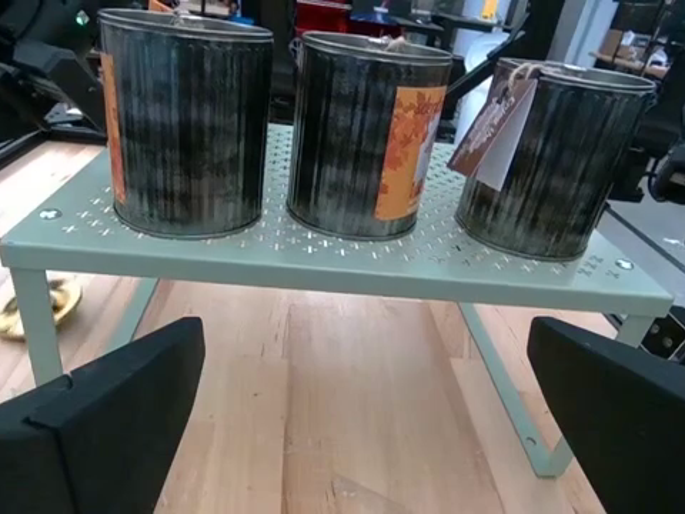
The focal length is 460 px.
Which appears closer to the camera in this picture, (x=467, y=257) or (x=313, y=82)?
(x=313, y=82)

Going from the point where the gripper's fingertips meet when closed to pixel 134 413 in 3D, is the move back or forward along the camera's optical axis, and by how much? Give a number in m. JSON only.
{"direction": "back", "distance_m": 0.035}

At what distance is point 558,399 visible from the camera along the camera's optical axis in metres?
0.097

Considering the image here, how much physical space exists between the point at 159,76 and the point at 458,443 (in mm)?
308

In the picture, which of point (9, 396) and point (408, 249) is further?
point (9, 396)

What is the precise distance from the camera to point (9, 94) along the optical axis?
0.277 metres

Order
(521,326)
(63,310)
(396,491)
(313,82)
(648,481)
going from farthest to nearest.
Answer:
(521,326), (63,310), (396,491), (313,82), (648,481)

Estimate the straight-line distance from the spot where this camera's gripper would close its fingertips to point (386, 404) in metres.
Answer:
0.272

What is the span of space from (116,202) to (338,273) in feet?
0.371

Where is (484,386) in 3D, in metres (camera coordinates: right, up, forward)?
(0.122, -0.111, 0.400)

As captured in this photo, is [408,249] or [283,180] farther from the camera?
[283,180]

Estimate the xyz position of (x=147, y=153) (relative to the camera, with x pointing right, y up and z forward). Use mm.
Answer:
(-84, 44, 196)

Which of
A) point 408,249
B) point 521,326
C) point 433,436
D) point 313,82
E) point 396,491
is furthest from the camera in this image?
point 521,326

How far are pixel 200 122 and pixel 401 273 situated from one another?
0.113m

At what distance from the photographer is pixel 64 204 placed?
0.234m

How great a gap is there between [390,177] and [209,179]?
8.6cm

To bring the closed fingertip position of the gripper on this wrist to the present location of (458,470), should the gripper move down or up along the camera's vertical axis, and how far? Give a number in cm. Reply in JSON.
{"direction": "down", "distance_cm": 12.8}

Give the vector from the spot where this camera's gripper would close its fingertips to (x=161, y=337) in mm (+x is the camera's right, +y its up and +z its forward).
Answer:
(-43, 4, -19)

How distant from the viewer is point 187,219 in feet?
0.698

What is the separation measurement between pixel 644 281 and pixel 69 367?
38.8cm

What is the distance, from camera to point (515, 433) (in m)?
0.358

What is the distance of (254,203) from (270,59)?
6.9 cm

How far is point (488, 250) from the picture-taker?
10.10 inches

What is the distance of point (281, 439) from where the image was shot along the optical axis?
0.319 m

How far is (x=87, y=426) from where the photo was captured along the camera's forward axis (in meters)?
0.063

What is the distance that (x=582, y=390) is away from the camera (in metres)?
0.089

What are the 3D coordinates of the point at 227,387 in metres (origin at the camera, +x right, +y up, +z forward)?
(-0.088, -0.100, 0.351)
